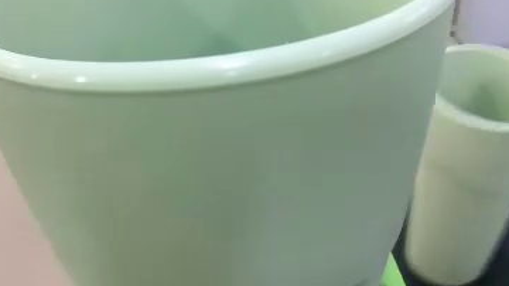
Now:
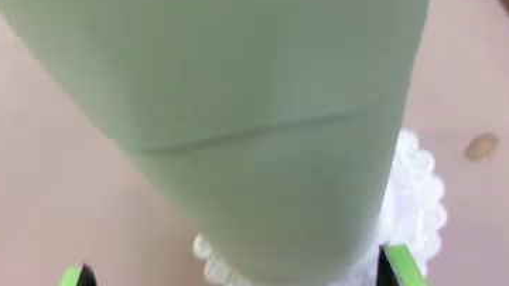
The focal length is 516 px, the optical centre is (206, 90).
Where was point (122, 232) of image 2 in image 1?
out of view
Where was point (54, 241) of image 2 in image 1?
out of view
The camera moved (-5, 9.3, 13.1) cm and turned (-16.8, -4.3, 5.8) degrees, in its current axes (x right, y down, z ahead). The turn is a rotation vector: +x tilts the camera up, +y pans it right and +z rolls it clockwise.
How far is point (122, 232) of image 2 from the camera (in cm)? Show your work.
Same point in image 1: out of view, so can't triangulate
Depth by eye: about 20.2 cm
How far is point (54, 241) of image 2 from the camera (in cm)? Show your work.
Same point in image 1: out of view, so can't triangulate
Depth by eye: about 20.7 cm
